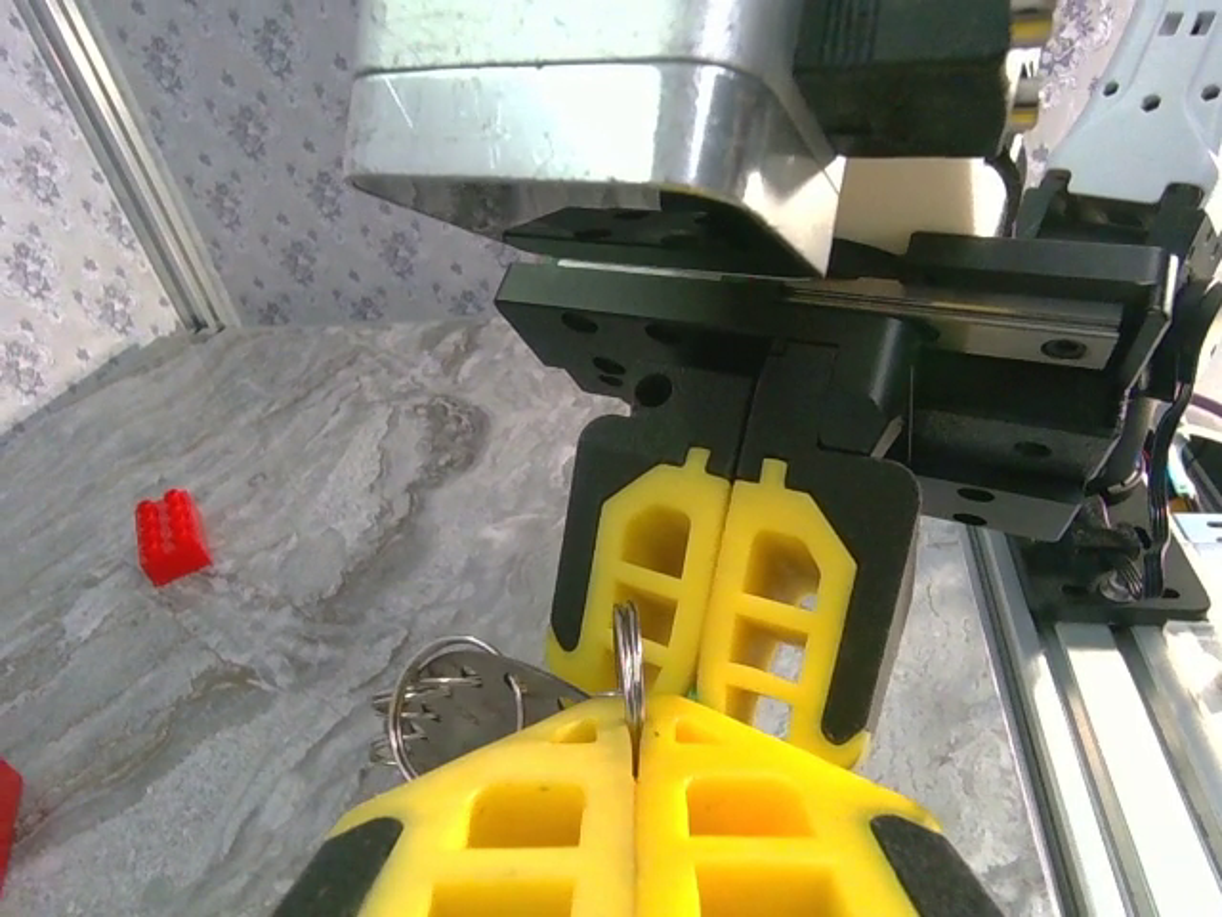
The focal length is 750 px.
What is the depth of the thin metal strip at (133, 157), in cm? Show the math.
Physical size ≈ 5.2 cm
Edge pixels: (105, 173), (154, 147)
Size in pixels = √((154 − 105)² + (173 − 147)²) = 55 px
Depth = focal length × physical size ÷ size in pixels = 750 × 5.2 ÷ 55 = 70.9 cm
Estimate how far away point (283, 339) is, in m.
0.697
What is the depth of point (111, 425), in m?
0.601
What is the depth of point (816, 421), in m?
0.106
